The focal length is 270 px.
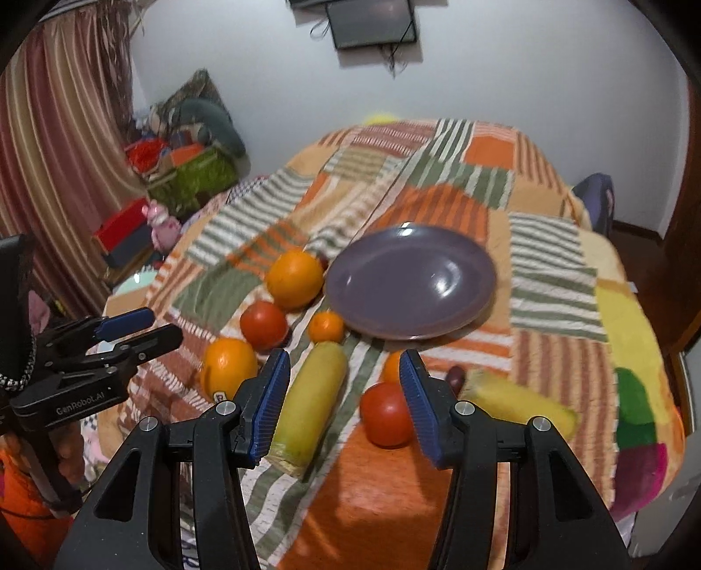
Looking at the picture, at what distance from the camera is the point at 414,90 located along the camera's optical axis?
3.410 feet

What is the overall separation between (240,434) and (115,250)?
1.111m

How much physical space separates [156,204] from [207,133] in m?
0.774

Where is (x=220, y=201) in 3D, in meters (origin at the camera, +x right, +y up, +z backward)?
(-0.515, 0.377, -1.021)

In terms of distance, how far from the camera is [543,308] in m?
0.241

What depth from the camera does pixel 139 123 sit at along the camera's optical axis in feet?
4.035

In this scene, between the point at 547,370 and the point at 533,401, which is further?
the point at 547,370

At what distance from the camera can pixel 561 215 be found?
39.7cm

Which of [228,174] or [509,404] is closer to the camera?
[509,404]

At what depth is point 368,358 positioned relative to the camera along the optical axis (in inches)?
9.44

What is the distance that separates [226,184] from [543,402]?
1826 mm

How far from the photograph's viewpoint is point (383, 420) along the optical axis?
0.516ft

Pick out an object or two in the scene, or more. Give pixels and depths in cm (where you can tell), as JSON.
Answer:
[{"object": "curtain", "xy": [52, 144]}, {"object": "yellow-green squash", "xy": [309, 401], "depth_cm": 18.1}, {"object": "small mandarin", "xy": [326, 326], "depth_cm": 24.4}, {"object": "banana", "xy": [521, 403], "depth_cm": 15.3}, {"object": "purple plate", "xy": [412, 280], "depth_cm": 29.8}, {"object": "tomato", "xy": [263, 324], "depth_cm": 25.1}]

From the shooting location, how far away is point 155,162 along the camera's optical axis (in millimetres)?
1236

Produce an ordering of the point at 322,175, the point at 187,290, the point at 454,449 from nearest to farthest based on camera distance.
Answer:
the point at 454,449 < the point at 187,290 < the point at 322,175

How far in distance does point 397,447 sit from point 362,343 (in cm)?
11.0

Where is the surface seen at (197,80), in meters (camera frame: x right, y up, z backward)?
(-0.878, 1.278, -1.089)

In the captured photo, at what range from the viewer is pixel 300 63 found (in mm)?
1046
